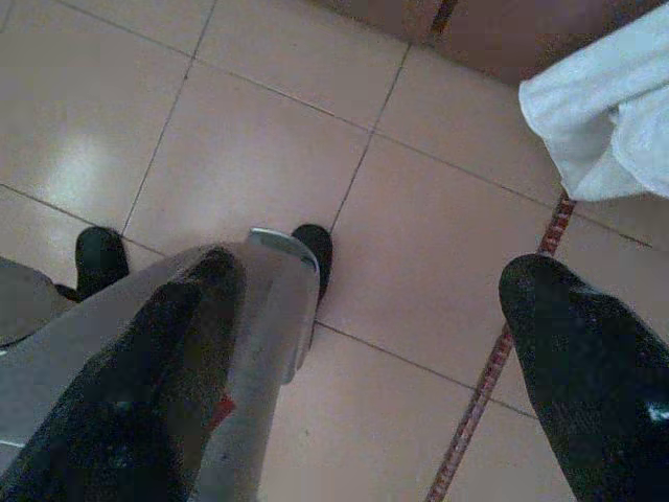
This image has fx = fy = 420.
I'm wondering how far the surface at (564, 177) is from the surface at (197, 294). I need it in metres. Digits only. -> 0.483
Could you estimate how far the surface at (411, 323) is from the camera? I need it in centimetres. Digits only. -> 63.7
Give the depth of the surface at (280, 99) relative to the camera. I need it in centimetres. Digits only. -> 61.9
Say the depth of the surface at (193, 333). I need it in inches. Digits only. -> 2.7
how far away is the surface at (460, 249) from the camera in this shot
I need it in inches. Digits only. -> 24.7
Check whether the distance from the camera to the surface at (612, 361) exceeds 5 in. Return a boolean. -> false
